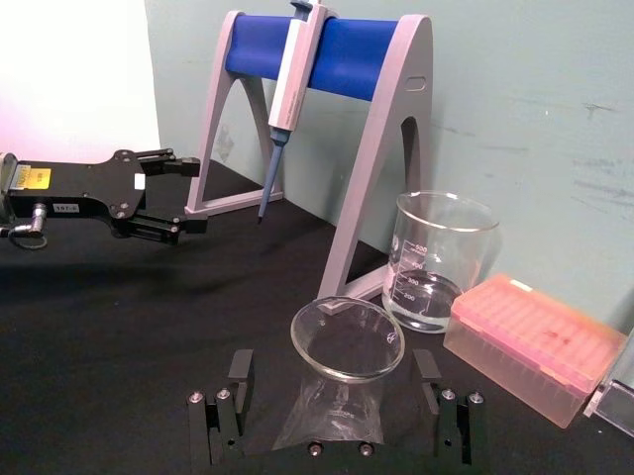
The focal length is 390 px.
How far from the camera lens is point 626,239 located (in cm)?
31.7

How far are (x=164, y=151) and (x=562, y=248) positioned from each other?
386 millimetres

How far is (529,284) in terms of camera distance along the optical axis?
0.387 metres

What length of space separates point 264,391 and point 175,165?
224 millimetres

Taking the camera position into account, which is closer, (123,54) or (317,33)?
(317,33)

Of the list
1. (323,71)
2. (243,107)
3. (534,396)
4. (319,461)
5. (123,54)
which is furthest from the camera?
(123,54)

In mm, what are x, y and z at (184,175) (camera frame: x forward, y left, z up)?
(386, 129, 62)

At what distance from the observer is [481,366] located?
0.340m

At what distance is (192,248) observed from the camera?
0.488 metres

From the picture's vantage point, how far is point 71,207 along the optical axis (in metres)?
0.315

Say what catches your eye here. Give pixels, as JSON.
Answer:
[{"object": "flask", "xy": [332, 417]}]

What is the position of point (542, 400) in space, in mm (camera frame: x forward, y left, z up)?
(302, -178, -128)

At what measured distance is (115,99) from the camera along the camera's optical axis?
94.1 cm

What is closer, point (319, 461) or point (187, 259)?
point (319, 461)

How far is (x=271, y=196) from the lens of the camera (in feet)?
2.112

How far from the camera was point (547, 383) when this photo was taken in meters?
0.296

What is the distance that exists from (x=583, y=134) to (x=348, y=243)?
0.715 ft

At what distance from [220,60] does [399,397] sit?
44.6cm
